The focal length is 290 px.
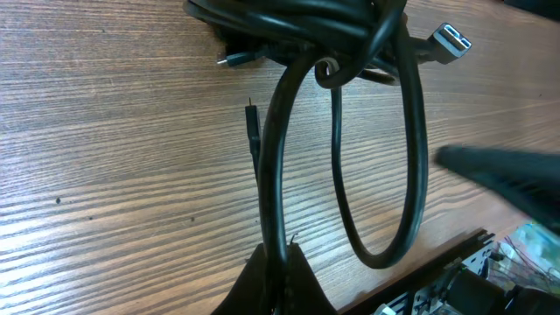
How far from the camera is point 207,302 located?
240mm

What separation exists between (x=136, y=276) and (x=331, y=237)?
0.183m

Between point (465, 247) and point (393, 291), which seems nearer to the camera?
point (393, 291)

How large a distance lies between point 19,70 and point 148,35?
0.212 ft

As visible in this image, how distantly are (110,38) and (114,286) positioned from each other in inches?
6.38

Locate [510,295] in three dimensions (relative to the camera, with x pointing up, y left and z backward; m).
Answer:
(-0.186, -0.312, -0.381)

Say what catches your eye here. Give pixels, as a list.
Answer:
- cables [273, 157]

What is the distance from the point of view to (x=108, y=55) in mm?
157

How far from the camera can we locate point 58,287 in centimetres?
17.7

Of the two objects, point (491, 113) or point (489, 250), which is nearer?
point (491, 113)

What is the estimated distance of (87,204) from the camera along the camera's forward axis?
0.173 meters

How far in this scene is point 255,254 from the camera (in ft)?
0.276

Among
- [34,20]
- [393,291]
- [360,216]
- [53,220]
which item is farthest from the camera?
[393,291]

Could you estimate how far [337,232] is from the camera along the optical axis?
301 mm

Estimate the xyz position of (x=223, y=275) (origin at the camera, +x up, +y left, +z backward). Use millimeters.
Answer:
(-99, 49, -241)

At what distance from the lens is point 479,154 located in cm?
10.6

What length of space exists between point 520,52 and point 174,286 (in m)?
0.526

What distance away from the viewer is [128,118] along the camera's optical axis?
171 mm
